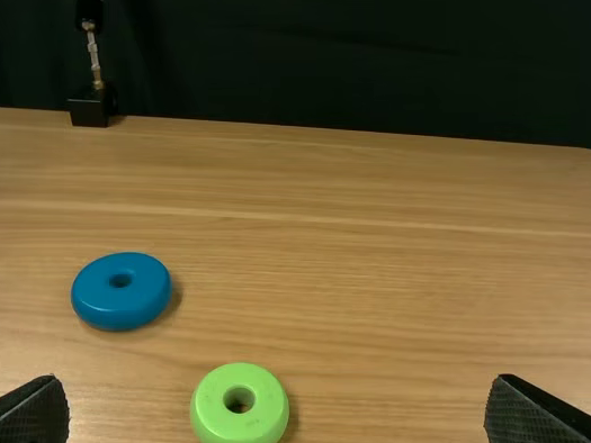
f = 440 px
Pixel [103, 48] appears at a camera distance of 25 in.
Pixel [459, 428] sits 10 in from the camera.
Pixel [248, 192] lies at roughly 18 in from the camera.
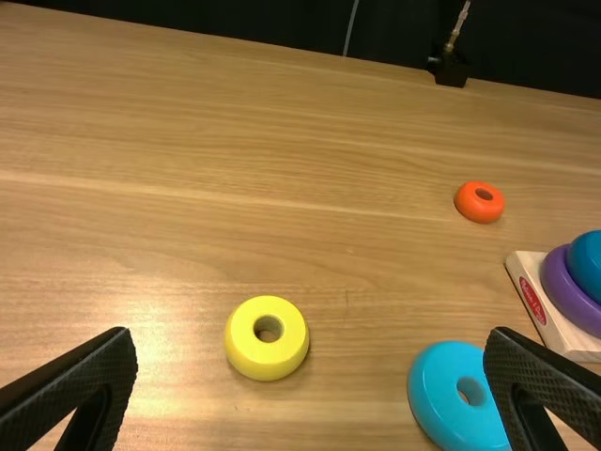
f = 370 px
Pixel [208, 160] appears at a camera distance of 13 in.
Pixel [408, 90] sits 20 in from the camera.
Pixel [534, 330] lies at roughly 10 in from the camera.
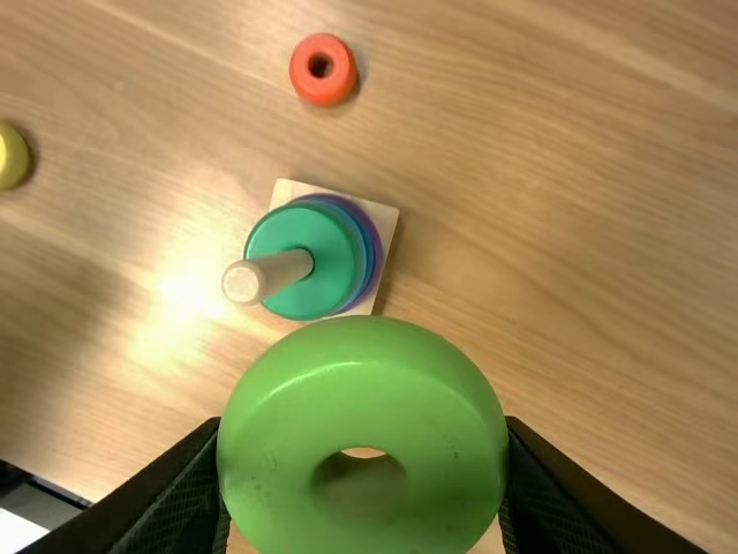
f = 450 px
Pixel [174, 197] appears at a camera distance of 13 in.
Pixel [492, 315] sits 12 in from the camera.
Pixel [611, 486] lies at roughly 13 in from the camera.
